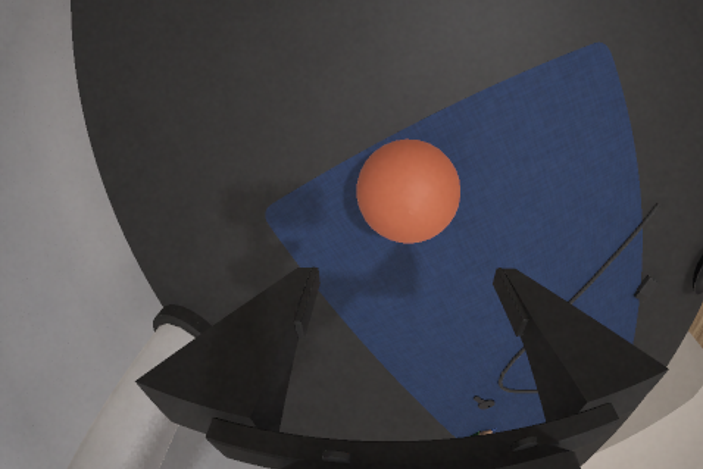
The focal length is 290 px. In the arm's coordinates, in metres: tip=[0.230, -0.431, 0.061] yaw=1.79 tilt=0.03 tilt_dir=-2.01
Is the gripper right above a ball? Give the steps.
Ball: at (408, 191)
Where the gripper would land: (404, 227)
Gap right in the picture: about 0.001 m
Gap up in the picture: about 0.018 m
Picture right, in the arm's axes = (cos(yaw), sin(yaw)) = (cos(1.79), sin(1.79)) = (-0.217, 0.976)
Picture up, in the arm's axes = (-sin(yaw), cos(yaw)) = (-0.976, -0.217)
Move = gap right * picture right + gap up * picture up = 0.001 * (-0.217, 0.976) + 0.018 * (-0.976, -0.217) = (-0.018, -0.003) m
New position = tip + move = (0.230, -0.431) + (-0.018, -0.003) = (0.212, -0.434) m
Length of the move = sqrt((-0.018)^2 + (-0.003)^2) = 0.018 m
Lined up (within 0.02 m)? 0.018 < 0.02, so yes
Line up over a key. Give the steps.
Key: at (484, 403)
Where the gripper would land: (404, 227)
Gap right in the picture: about 0.116 m
Gap up in the picture: about -0.265 m
Picture right, in the arm's axes = (cos(yaw), sin(yaw)) = (cos(1.79), sin(1.79)) = (-0.217, 0.976)
Picture up, in the arm's axes = (-sin(yaw), cos(yaw)) = (-0.976, -0.217)
Move = gap right * picture right + gap up * picture up = 0.116 * (-0.217, 0.976) + (-0.265) * (-0.976, -0.217) = (0.233, 0.171) m
New position = tip + move = (0.230, -0.431) + (0.233, 0.171) = (0.463, -0.260) m
Length of the move = sqrt(0.233^2 + 0.171^2) = 0.289 m
Lined up to begin with (within 0.02 m)? 0.289 >= 0.02, so no
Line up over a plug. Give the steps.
Plug: at (646, 288)
Where the gripper would land: (404, 227)
Gap right in the picture: about 0.269 m
Gap up in the picture: about -0.094 m
Picture right, in the arm's axes = (cos(yaw), sin(yaw)) = (cos(1.79), sin(1.79)) = (-0.217, 0.976)
Picture up, in the arm's axes = (-sin(yaw), cos(yaw)) = (-0.976, -0.217)
Move = gap right * picture right + gap up * picture up = 0.269 * (-0.217, 0.976) + (-0.094) * (-0.976, -0.217) = (0.033, 0.283) m
New position = tip + move = (0.230, -0.431) + (0.033, 0.283) = (0.263, -0.148) m
Length of the move = sqrt(0.033^2 + 0.283^2) = 0.285 m
Lined up to begin with (within 0.02 m)? 0.285 >= 0.02, so no
